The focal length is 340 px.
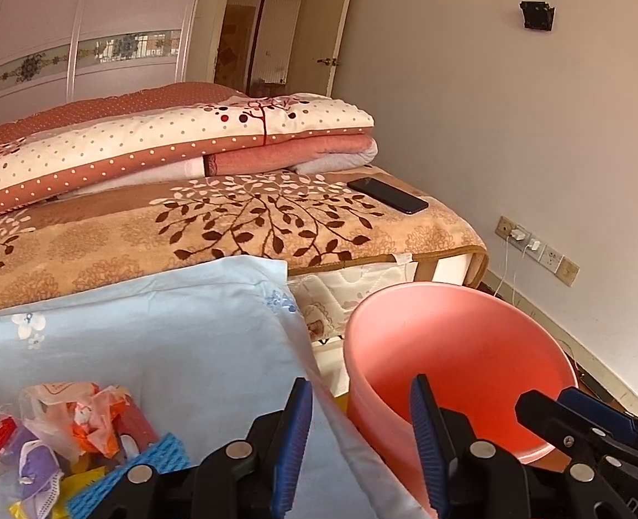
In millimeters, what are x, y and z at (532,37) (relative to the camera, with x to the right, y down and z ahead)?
(853, -993, 1014)

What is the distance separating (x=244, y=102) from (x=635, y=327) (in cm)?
137.9

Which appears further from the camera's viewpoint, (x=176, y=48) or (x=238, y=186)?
(x=176, y=48)

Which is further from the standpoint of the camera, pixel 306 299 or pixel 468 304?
pixel 306 299

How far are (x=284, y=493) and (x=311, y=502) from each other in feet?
0.478

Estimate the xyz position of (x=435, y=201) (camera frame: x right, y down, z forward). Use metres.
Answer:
(0.236, -0.124, 0.668)

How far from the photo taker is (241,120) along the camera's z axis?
0.583 metres

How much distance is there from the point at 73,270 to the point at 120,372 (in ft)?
0.653

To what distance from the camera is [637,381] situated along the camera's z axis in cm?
76.1

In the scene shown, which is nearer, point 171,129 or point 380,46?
point 171,129

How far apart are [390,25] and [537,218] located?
1.562 meters

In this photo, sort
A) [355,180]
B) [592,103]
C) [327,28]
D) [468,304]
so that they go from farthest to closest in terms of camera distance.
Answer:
1. [327,28]
2. [592,103]
3. [355,180]
4. [468,304]

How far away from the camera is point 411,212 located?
0.590 metres

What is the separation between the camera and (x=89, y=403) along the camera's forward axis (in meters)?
0.167

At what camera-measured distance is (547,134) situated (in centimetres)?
106.8

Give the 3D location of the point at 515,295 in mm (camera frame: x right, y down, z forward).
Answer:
(840, 140, 1286)

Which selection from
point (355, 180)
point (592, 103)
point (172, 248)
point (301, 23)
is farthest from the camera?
point (301, 23)

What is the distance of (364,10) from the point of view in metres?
2.012

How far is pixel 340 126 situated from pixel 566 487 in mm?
701

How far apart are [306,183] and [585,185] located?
104.9 centimetres

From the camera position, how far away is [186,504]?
0.201 ft

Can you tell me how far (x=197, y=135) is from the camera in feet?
1.833

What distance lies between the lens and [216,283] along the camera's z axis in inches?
14.39
